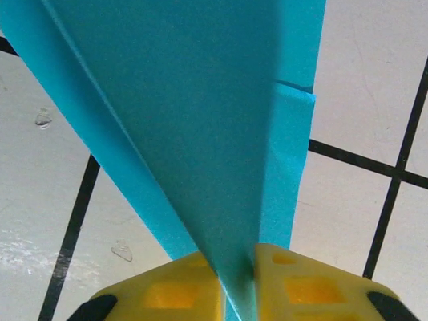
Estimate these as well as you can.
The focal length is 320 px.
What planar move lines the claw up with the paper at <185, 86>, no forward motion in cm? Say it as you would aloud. Left by two centimetres; up by five centimetres.
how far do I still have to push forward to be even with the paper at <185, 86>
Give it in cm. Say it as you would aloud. Two centimetres.
